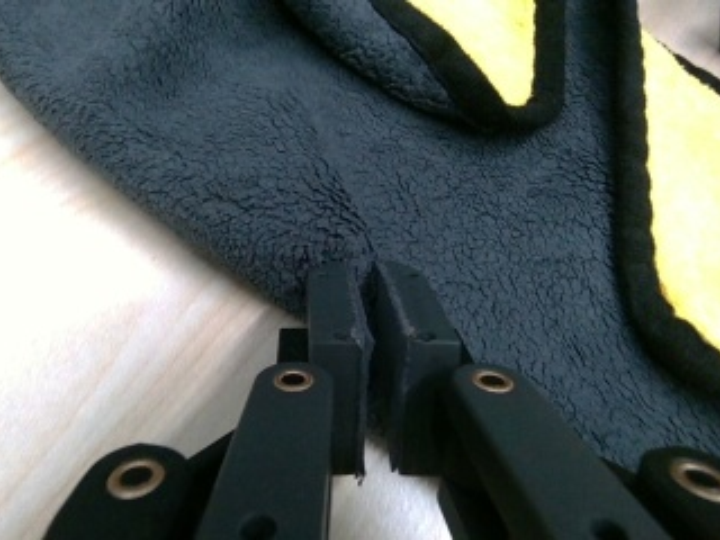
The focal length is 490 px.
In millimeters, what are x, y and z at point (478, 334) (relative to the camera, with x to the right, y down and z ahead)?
(25, 14, 106)

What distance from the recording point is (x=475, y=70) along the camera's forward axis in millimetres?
139

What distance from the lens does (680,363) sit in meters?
0.11

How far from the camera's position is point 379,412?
90mm

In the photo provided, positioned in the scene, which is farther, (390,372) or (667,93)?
(667,93)

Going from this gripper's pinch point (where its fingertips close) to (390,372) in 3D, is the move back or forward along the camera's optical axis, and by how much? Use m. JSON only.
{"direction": "back", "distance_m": 0.031}

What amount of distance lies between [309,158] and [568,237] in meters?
0.07

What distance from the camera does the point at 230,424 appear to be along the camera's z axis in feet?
0.33

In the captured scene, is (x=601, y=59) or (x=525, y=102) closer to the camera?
(x=525, y=102)

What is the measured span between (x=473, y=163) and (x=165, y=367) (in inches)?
3.93

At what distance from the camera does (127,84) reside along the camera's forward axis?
0.11 m

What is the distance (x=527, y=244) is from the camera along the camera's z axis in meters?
0.13

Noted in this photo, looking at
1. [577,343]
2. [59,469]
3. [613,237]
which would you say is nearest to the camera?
[59,469]

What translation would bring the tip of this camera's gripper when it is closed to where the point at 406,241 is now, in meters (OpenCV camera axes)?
(0.011, -0.014, 0.004)

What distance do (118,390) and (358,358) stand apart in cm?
5.7

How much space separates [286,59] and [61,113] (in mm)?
69

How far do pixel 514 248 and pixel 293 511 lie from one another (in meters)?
0.10

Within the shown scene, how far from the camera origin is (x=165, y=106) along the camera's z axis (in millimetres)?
118

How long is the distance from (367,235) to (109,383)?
0.214 feet

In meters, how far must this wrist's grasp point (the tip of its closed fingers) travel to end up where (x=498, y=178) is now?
0.06

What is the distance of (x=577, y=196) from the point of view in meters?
0.15

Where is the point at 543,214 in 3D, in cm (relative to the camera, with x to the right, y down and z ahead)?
(4.9, -1.5, 13.7)

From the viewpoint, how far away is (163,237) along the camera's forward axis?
4.07 inches

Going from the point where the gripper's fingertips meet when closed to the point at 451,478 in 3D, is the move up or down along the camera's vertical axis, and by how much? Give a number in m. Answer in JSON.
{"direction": "down", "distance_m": 0.023}

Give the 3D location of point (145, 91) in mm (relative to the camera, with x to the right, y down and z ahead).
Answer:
(-53, -44, 116)

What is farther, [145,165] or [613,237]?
[613,237]

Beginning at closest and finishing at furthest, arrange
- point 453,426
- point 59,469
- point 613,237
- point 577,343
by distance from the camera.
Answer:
point 453,426 → point 59,469 → point 577,343 → point 613,237
